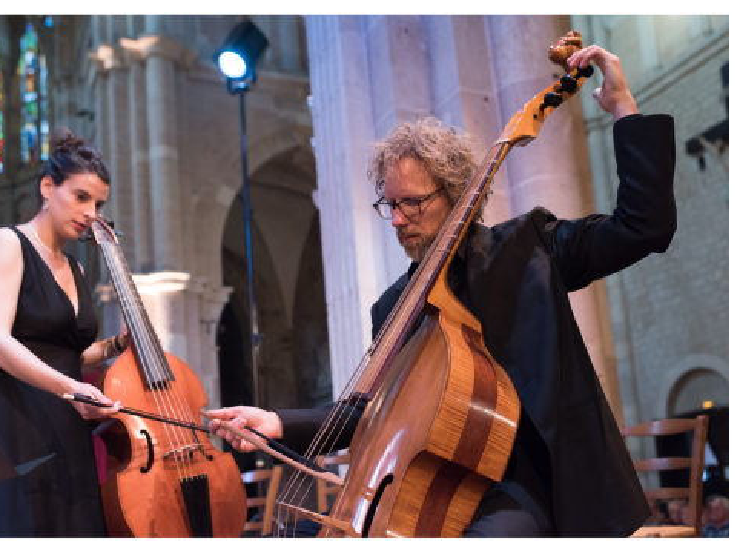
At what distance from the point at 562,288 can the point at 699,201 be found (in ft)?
37.4

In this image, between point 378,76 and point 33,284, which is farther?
point 378,76

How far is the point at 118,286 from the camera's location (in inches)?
97.1

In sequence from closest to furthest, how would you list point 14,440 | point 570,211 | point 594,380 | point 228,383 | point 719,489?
point 594,380 → point 14,440 → point 570,211 → point 719,489 → point 228,383

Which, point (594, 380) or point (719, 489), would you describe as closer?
point (594, 380)

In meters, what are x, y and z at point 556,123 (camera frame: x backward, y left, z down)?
(-4.11, -0.94, -0.77)

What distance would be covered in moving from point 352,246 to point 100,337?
29.2 ft

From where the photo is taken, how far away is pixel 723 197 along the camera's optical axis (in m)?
11.9

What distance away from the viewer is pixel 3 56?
19181 millimetres

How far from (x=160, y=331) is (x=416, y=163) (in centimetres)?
922

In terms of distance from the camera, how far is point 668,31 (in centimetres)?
1305

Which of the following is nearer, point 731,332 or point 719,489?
point 731,332

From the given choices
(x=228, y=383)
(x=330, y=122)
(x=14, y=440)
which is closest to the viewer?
(x=14, y=440)

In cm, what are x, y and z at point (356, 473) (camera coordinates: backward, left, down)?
(-165, 2, 40)

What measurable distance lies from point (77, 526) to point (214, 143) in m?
11.0

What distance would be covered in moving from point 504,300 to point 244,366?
15.6 meters

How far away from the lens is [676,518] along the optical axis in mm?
7024

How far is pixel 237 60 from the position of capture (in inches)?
274

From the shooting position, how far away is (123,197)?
11517mm

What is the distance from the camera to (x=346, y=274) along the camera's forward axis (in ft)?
15.1

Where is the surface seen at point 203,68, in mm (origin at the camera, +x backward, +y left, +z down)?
(-12664, 2598, -3275)

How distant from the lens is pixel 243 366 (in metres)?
17.2

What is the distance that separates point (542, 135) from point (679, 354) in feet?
31.6
